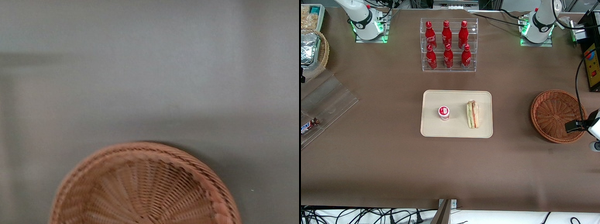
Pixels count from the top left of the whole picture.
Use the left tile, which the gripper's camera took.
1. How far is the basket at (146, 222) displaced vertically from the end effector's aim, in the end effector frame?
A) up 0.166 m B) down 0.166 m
B
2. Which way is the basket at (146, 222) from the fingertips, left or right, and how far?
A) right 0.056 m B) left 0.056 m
B
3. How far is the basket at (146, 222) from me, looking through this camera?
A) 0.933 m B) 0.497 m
B
